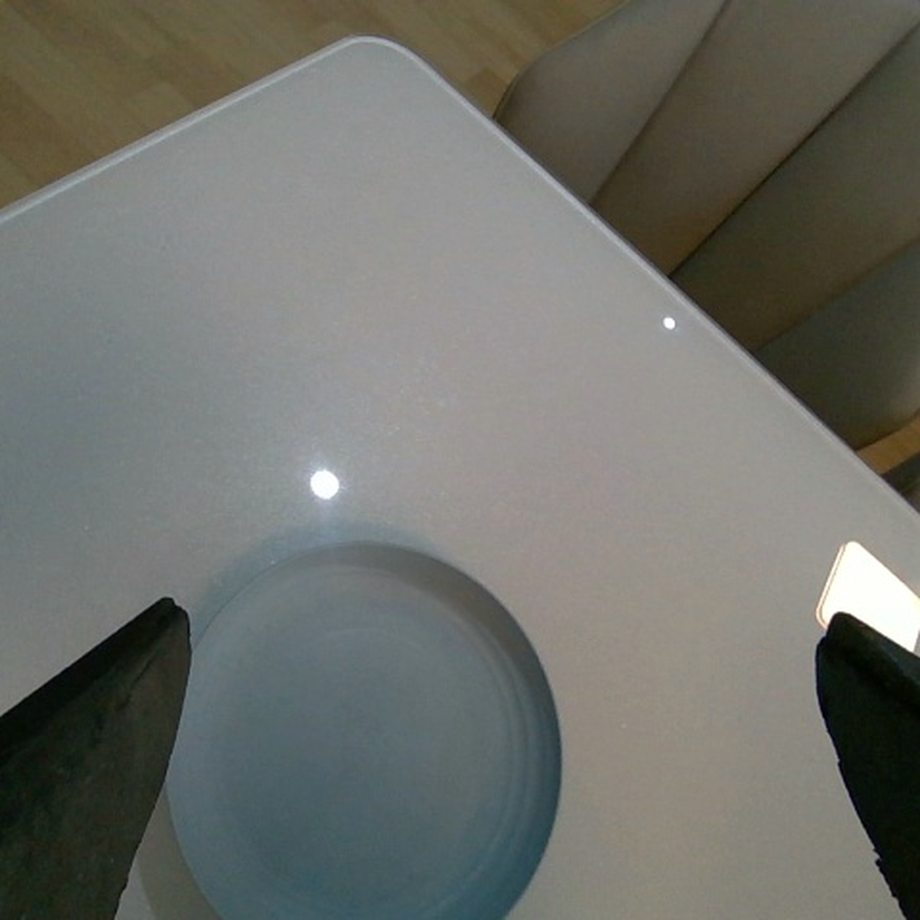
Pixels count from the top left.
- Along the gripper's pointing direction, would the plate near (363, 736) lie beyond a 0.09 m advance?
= Yes
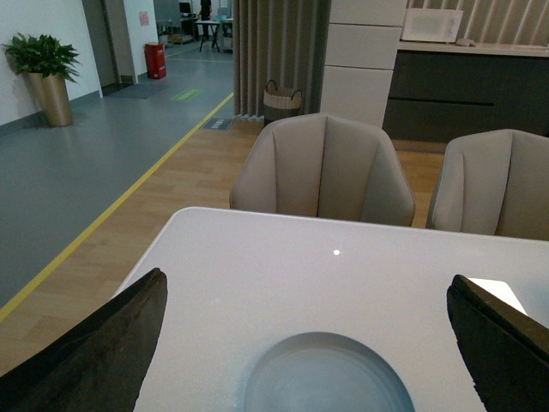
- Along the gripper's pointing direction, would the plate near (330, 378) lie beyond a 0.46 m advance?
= No
